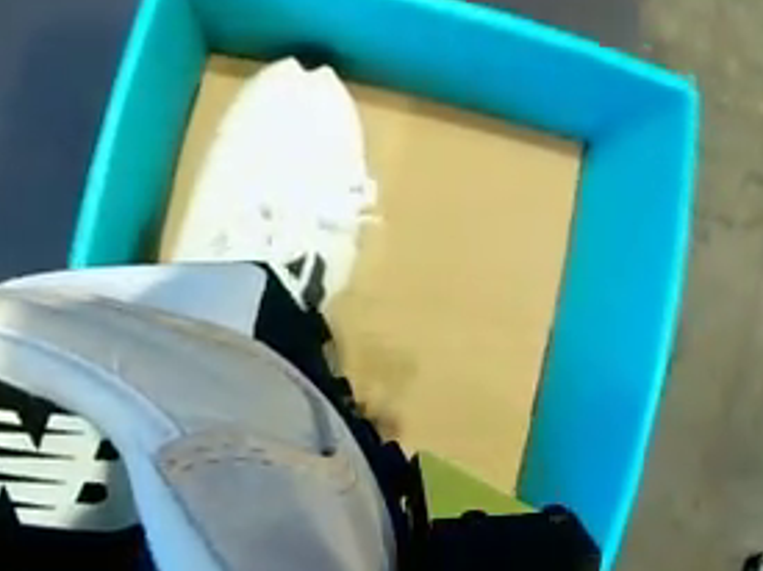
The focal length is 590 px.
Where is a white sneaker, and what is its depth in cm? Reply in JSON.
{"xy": [287, 195], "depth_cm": 30.3}
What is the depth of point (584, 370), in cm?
35.2
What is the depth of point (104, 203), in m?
0.255
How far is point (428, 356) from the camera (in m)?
0.398
